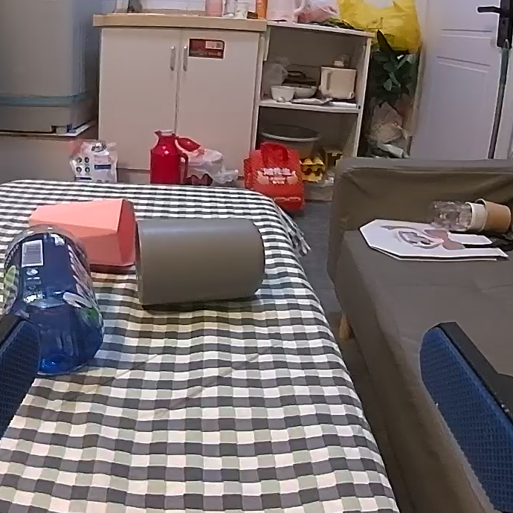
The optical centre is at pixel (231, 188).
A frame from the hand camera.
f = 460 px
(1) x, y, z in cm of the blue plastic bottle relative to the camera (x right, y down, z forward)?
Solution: (-12.0, 6.1, 27.9)
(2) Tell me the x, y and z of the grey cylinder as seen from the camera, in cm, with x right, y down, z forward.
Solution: (-3.4, 5.7, 35.2)
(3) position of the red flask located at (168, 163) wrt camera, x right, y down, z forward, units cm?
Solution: (-23.6, -9.0, 167.8)
